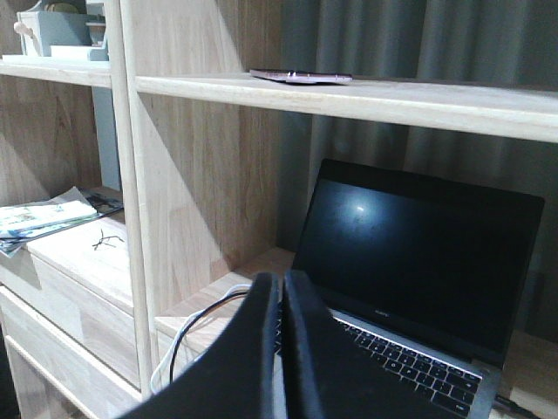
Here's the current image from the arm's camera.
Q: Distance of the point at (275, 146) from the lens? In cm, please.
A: 79.2 centimeters
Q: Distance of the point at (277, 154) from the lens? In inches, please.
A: 31.6 inches
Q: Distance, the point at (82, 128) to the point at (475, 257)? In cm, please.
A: 96.2 centimeters
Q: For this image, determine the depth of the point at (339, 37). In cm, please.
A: 74.8 centimeters
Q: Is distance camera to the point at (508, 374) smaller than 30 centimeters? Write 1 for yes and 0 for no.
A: 0
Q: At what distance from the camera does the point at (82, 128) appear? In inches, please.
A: 43.3 inches
